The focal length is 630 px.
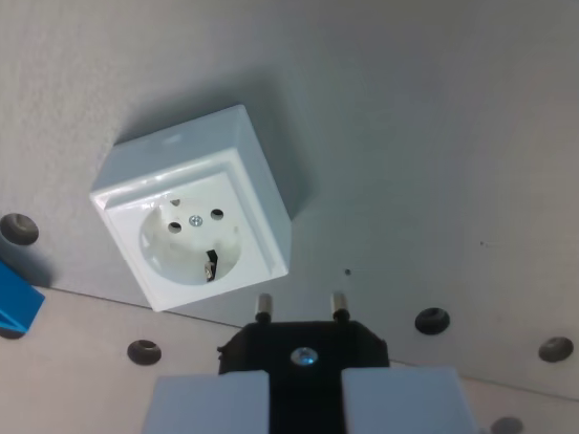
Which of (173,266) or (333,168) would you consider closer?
(173,266)

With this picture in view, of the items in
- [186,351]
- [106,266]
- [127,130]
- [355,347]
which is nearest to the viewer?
[355,347]

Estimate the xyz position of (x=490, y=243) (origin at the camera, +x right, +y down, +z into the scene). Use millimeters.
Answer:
(93, 12, 306)

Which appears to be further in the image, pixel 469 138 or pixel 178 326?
pixel 178 326

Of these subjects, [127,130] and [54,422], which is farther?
[54,422]

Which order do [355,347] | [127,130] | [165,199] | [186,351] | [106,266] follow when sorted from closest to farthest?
[355,347] < [165,199] < [127,130] < [106,266] < [186,351]

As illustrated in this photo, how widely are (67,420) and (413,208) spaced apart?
22.0 cm

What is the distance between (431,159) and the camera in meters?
0.285

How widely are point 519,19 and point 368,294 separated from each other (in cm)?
14.0

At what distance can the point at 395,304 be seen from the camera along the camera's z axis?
1.059 ft

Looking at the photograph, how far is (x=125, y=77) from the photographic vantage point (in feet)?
0.880

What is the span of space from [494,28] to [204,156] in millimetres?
124

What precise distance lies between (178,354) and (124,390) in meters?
0.039

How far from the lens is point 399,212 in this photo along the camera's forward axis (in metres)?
0.298

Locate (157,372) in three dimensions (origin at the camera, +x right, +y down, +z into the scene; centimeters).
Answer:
(-6.8, 8.1, 34.3)

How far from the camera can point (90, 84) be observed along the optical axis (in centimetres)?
27.0

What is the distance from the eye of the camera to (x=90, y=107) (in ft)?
0.902

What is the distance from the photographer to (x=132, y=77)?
0.268 metres

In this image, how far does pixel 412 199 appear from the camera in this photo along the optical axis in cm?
29.5

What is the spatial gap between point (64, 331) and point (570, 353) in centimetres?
25.6

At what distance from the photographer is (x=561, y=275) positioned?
1.033 ft

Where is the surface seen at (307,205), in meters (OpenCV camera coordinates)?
(0.008, -0.005, 0.296)

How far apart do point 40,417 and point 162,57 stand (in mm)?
215
